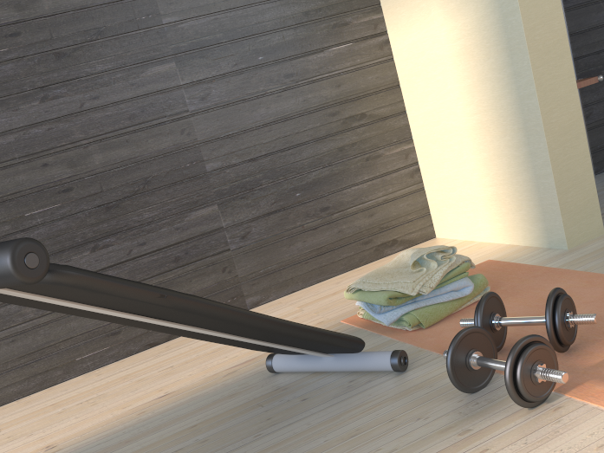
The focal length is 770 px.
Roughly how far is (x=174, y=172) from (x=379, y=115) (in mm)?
1026

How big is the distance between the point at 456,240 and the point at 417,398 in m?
1.70

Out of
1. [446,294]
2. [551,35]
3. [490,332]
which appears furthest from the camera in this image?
[551,35]

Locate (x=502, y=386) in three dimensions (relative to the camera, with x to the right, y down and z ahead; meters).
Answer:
(0.52, 0.41, 1.98)

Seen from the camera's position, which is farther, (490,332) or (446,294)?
(446,294)

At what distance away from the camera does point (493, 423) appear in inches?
70.9

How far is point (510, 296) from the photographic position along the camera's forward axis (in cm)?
264

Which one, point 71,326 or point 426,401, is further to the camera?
point 71,326

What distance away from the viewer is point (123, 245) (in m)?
3.16

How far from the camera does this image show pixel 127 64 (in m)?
3.14

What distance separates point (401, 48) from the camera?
11.8ft

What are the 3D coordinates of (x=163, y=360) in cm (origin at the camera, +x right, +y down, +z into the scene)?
(-55, 53, 300)

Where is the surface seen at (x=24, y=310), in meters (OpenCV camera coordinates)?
(-1.10, 0.33, 3.00)

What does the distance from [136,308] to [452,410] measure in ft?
2.74

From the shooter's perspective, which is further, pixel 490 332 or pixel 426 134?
pixel 426 134

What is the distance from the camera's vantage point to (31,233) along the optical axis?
118 inches

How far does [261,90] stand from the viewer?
3.39 metres

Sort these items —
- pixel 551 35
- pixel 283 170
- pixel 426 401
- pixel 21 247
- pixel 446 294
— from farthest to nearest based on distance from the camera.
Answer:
pixel 283 170 > pixel 551 35 > pixel 446 294 > pixel 426 401 > pixel 21 247

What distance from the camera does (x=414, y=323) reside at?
253 centimetres

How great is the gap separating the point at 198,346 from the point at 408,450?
1.45 meters

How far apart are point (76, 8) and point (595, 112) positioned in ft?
8.61

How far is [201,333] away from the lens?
195cm

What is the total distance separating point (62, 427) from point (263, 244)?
1.24 m
